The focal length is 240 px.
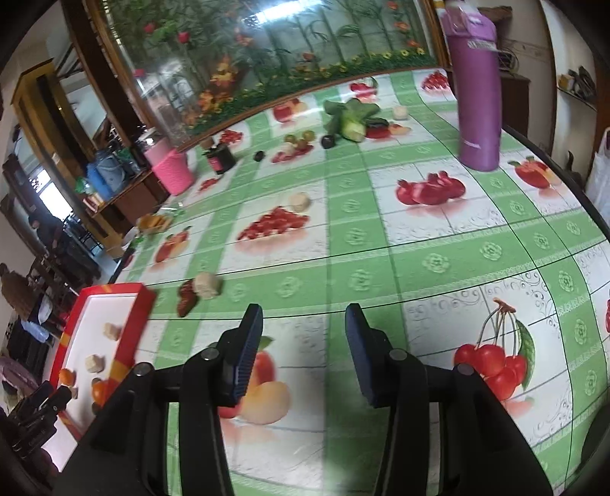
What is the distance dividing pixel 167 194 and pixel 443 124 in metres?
0.695

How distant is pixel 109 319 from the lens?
27.4 cm

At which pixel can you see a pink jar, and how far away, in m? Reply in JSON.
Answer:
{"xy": [173, 171], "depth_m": 0.480}

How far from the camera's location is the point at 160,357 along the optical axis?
20.6cm

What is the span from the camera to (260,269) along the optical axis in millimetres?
245

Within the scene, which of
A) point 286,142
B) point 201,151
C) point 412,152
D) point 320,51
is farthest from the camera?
point 320,51

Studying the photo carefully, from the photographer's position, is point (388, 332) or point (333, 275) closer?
point (388, 332)

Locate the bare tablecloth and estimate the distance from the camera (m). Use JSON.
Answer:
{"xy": [381, 244], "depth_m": 0.211}

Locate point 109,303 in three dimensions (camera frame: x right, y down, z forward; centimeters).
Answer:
(-34.2, 9.1, 30.3)

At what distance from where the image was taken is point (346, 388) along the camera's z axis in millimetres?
138

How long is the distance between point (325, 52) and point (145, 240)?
1.250 m

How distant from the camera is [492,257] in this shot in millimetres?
155

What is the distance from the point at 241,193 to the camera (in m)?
0.383

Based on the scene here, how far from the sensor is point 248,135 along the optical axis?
56.3cm

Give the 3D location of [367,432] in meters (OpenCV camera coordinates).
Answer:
(0.041, 0.115, 0.113)

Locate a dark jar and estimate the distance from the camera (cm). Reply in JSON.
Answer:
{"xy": [221, 160], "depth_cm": 47.2}

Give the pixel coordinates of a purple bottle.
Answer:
(479,87)

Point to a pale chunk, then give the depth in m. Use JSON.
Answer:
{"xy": [206, 285], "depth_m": 0.226}

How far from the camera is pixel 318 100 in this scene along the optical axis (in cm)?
48.6

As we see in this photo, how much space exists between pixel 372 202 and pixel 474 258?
0.129 meters

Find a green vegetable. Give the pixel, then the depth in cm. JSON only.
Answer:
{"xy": [352, 118], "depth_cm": 36.2}

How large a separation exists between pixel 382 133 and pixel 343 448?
1.451 feet

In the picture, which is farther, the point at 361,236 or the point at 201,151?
the point at 201,151
